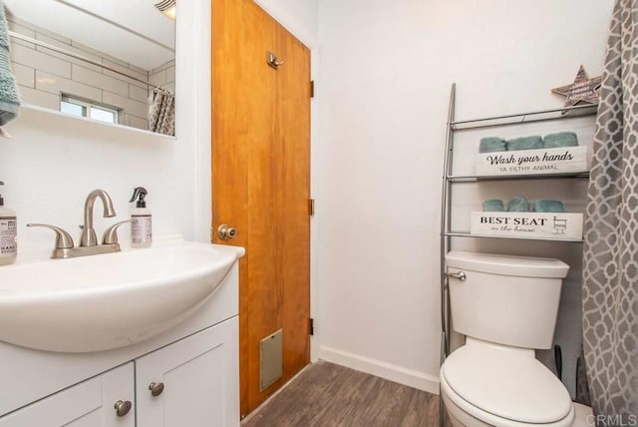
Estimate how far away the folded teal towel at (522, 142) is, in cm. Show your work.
Endpoints: (506, 144), (542, 141)
True size ≈ 15.5 cm
Size in the image = √((542 - 506)² + (144 - 141)²) = 36 px
Focal length ≈ 300 px
Depth = focal length · true size / size in the image = 300 · 15.5 / 36 = 129.2 cm
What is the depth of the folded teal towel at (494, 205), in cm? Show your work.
Endpoints: (481, 205), (504, 205)
True size ≈ 10.2 cm
Size in the image = 504 - 481 = 23 px
Depth = focal length · true size / size in the image = 300 · 10.2 / 23 = 133.0 cm
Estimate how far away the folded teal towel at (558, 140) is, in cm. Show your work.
Endpoints: (542, 140), (577, 138)
True size ≈ 14.4 cm
Size in the image = √((577 - 542)² + (140 - 138)²) = 35 px
Depth = focal length · true size / size in the image = 300 · 14.4 / 35 = 123.4 cm
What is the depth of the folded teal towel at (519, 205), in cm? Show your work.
Endpoints: (507, 204), (529, 204)
True size ≈ 9.5 cm
Size in the image = 529 - 507 = 22 px
Depth = focal length · true size / size in the image = 300 · 9.5 / 22 = 129.5 cm
